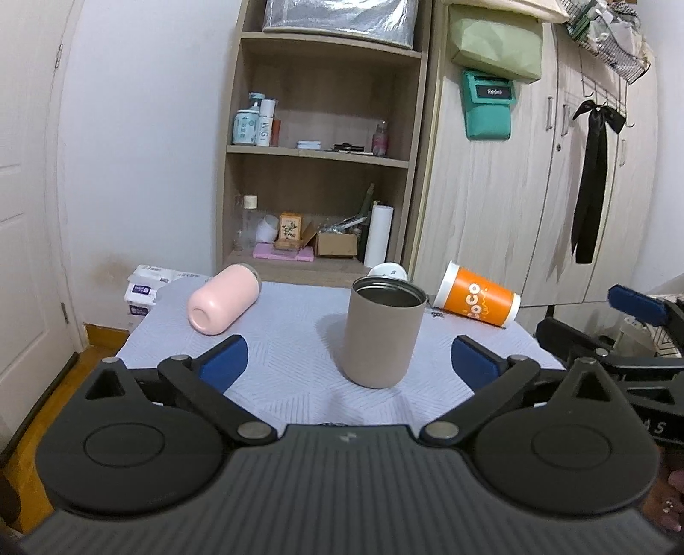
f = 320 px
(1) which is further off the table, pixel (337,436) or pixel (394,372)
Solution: pixel (337,436)
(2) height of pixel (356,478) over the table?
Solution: 6.9 inches
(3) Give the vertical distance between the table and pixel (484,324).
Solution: 0.0 inches
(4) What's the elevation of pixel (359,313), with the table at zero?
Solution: 3.3 inches
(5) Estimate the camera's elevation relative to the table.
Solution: 8.9 inches
